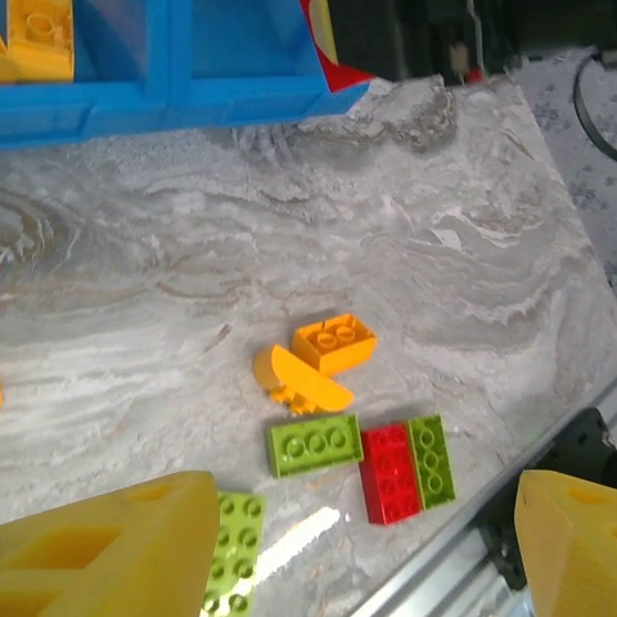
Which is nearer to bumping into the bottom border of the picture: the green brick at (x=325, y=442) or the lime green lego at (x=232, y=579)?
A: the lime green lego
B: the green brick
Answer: A
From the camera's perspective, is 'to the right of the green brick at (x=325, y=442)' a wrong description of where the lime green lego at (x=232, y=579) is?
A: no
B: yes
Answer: B
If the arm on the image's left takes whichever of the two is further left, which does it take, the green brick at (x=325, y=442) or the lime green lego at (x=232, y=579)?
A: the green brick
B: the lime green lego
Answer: B
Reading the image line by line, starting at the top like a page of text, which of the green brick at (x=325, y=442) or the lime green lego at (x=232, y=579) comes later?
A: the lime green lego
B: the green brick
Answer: A
